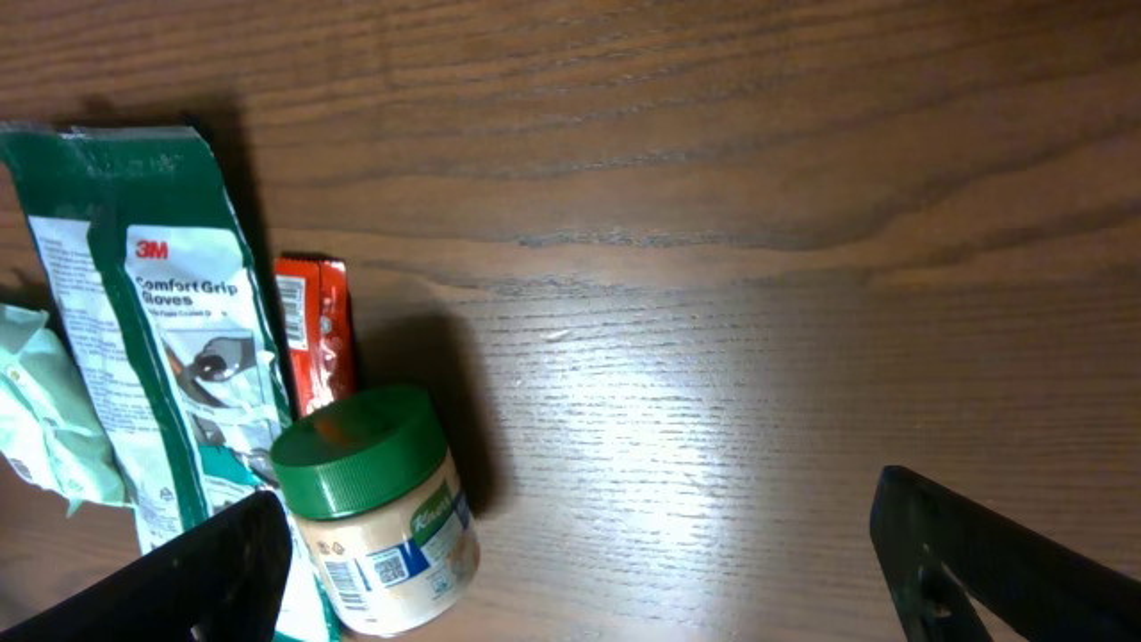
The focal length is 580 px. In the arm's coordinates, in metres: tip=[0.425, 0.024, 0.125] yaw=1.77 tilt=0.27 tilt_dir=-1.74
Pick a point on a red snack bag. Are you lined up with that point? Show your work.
Red snack bag: pixel (311, 277)
Going straight down, the gripper lands at: (656, 298)
Error right in the picture ≈ -0.149 m
Error up in the picture ≈ -0.002 m
Picture right, in the arm's axes = (cos(yaw), sin(yaw)) = (cos(1.77), sin(1.77)) = (-0.198, 0.980)
Picture up, in the arm's axes = (-sin(yaw), cos(yaw)) = (-0.980, -0.198)
Move = error right × picture right + error up × picture up = -0.149 × (-0.198, 0.980) + (-0.002) × (-0.980, -0.198) = (0.031, -0.146) m
Target = tip + move = (0.425, 0.024) + (0.031, -0.146) = (0.456, -0.122) m
Length of the move = √(0.031² + (-0.146)²) = 0.149 m
Lined up (within 0.02 m)? 0.149 ≥ 0.02, so no
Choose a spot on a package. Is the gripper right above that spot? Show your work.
Package: pixel (139, 243)
Going straight down, the gripper lands at: (656, 298)
Error right in the picture ≈ -0.229 m
Error up in the picture ≈ 0.011 m
Picture right, in the arm's axes = (cos(yaw), sin(yaw)) = (cos(1.77), sin(1.77)) = (-0.198, 0.980)
Picture up, in the arm's axes = (-sin(yaw), cos(yaw)) = (-0.980, -0.198)
Move = error right × picture right + error up × picture up = -0.229 × (-0.198, 0.980) + 0.011 × (-0.980, -0.198) = (0.035, -0.227) m
Target = tip + move = (0.425, 0.024) + (0.035, -0.227) = (0.460, -0.203) m
Length of the move = √(0.035² + (-0.227)²) = 0.230 m
Lined up (within 0.02 m)? 0.230 ≥ 0.02, so no
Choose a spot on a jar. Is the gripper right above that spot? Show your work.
Jar: pixel (362, 457)
Going straight down, the gripper lands at: (656, 298)
Error right in the picture ≈ -0.098 m
Error up in the picture ≈ -0.054 m
Picture right, in the arm's axes = (cos(yaw), sin(yaw)) = (cos(1.77), sin(1.77)) = (-0.198, 0.980)
Picture up, in the arm's axes = (-sin(yaw), cos(yaw)) = (-0.980, -0.198)
Move = error right × picture right + error up × picture up = -0.098 × (-0.198, 0.980) + (-0.054) × (-0.980, -0.198) = (0.072, -0.085) m
Target = tip + move = (0.425, 0.024) + (0.072, -0.085) = (0.497, -0.061) m
Length of the move = √(0.072² + (-0.085)²) = 0.111 m
Lined up (within 0.02 m)? 0.111 ≥ 0.02, so no
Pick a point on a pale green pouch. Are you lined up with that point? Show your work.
Pale green pouch: pixel (54, 437)
Going straight down, the gripper lands at: (656, 298)
Error right in the picture ≈ -0.314 m
Error up in the picture ≈ -0.098 m
Picture right, in the arm's axes = (cos(yaw), sin(yaw)) = (cos(1.77), sin(1.77)) = (-0.198, 0.980)
Picture up, in the arm's axes = (-sin(yaw), cos(yaw)) = (-0.980, -0.198)
Move = error right × picture right + error up × picture up = -0.314 × (-0.198, 0.980) + (-0.098) × (-0.980, -0.198) = (0.158, -0.288) m
Target = tip + move = (0.425, 0.024) + (0.158, -0.288) = (0.583, -0.264) m
Length of the move = √(0.158² + (-0.288)²) = 0.328 m
Lined up (within 0.02 m)? 0.328 ≥ 0.02, so no
